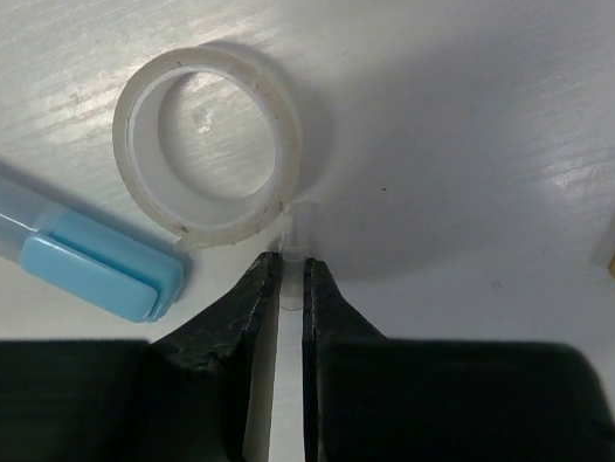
**Depth estimate for point x=185, y=338, please. Answer in inches.**
3.2 inches

**Let me know the depth of point x=27, y=188. Answer in inches.**
5.6 inches

**If you stretched a string from point x=435, y=400 straight to point x=55, y=336, how long would it be? Answer in inches.**
6.7 inches

**Figure out whether point x=538, y=186 or point x=435, y=400 is nearer the camera.**
point x=435, y=400

